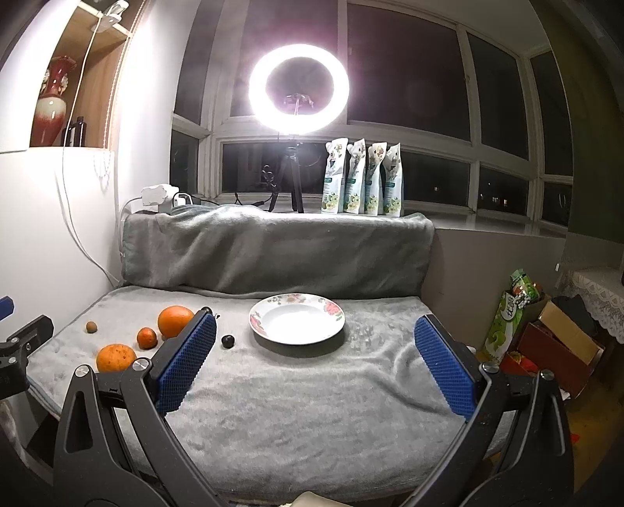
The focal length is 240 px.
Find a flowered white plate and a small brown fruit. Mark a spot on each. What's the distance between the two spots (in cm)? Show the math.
Flowered white plate: at (289, 319), depth ≈ 46.4 cm
Small brown fruit: at (146, 337), depth ≈ 32.6 cm
Gap across the image ≈ 24.6 cm
Depth gap = 46.4 - 32.6 = 13.8 cm
Distance = √(gap across the image² + depth gap²) = √(24.6² + 13.8²) = 28.2 cm
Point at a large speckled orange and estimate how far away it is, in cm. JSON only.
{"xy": [174, 317], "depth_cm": 35.8}
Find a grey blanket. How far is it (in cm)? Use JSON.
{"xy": [241, 250], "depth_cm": 53.9}
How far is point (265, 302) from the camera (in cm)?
48.5
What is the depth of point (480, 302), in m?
0.612
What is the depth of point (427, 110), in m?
1.180
